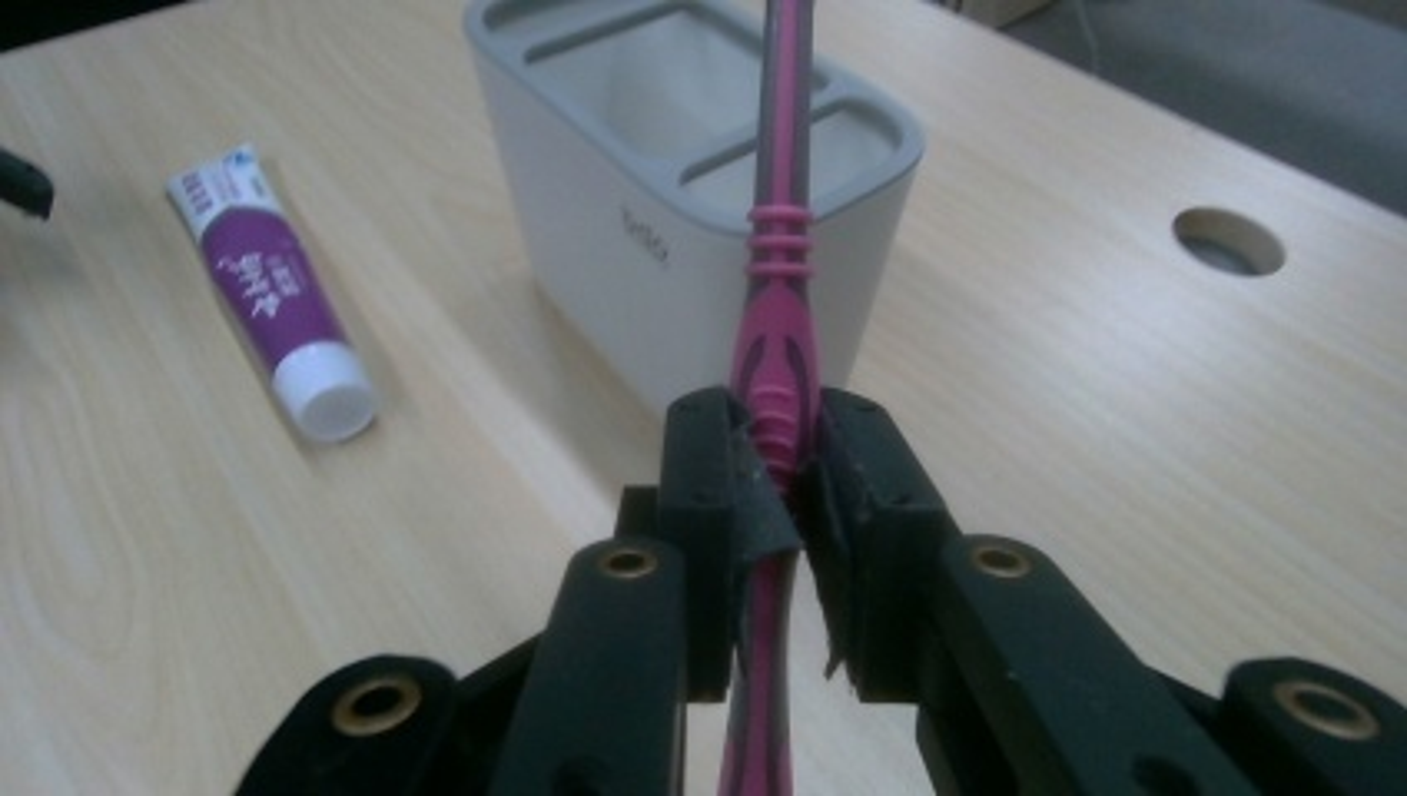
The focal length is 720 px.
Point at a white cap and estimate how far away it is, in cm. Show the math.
Pixel: (323, 389)
Edge pixels: (301, 350), (350, 432)
Apparent span = √((350 - 301)² + (432 - 350)²) = 96 px
True span ≈ 3.3 cm
Depth = focal length · true span / apparent span = 720 · 3.3 / 96 = 24.8 cm
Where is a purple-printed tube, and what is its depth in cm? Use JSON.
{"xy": [247, 240], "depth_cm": 30.0}
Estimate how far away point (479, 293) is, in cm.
31.2
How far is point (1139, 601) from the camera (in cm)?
23.7
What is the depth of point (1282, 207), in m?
0.36
